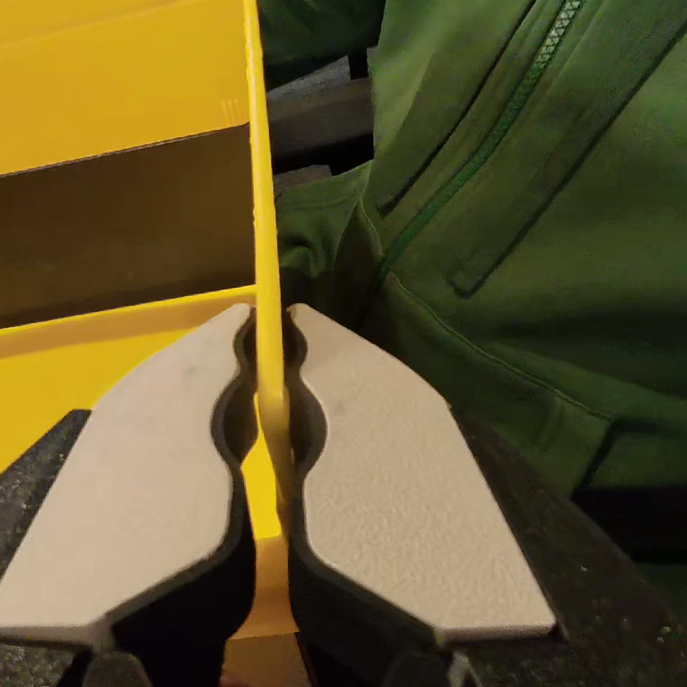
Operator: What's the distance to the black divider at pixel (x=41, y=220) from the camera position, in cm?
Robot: 20.8 cm
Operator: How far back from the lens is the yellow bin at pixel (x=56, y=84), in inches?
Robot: 11.6 in
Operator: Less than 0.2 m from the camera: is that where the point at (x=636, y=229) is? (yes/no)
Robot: no
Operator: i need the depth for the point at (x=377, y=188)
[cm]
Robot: 35.9 cm
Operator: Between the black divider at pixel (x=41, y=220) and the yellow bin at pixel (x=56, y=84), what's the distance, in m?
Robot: 0.132 m
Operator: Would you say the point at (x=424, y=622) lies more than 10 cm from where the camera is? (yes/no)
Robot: no
